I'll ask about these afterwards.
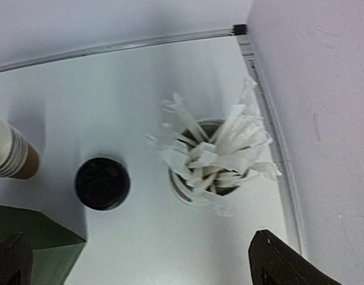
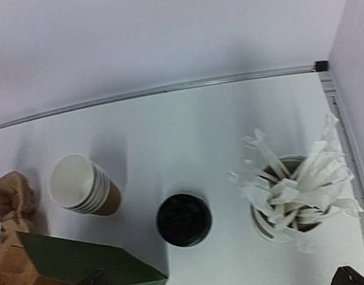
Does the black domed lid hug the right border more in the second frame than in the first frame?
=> Yes.
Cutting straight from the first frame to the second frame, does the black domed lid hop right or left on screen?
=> Right.
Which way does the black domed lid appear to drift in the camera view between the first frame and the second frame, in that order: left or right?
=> Right.
